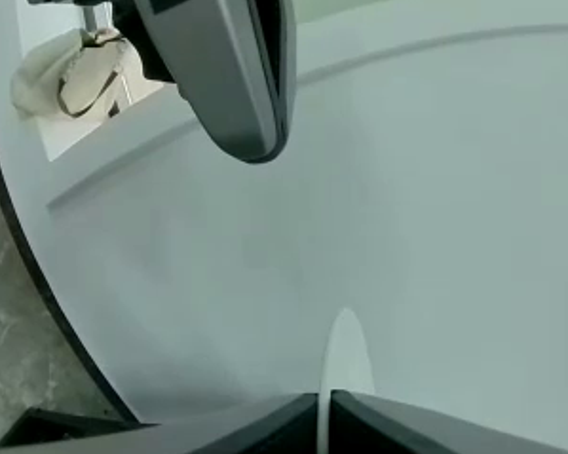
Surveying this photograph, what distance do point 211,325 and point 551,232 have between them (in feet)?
2.77

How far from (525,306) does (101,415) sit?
4.764ft

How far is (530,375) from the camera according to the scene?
21.68 inches

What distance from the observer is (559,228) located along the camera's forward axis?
453 mm

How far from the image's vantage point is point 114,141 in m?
0.62

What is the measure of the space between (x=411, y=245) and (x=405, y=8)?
45.2 cm

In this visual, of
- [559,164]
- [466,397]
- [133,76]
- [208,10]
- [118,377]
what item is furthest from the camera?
[118,377]

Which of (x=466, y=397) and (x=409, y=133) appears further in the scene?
(x=466, y=397)

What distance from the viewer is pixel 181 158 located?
0.61m

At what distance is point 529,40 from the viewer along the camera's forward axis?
1.261ft

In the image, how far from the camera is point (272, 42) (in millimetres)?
116

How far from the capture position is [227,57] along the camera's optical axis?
8.4cm

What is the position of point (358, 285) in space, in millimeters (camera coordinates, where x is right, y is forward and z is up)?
(159, 596, -127)

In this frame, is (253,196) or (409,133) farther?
(253,196)

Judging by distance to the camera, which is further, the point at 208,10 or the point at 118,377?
the point at 118,377

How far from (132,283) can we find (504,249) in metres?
0.92

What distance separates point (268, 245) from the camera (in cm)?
61.9

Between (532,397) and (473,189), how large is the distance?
26.61 inches

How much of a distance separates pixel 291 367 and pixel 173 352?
35.4 cm

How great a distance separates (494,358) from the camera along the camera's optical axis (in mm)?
565

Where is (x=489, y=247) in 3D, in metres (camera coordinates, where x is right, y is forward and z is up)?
(0.426, 0.506, -0.036)

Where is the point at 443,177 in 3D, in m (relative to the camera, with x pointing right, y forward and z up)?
(0.301, 0.497, 0.101)

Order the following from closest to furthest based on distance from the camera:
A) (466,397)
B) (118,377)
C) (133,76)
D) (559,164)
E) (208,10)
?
(208,10)
(559,164)
(466,397)
(133,76)
(118,377)
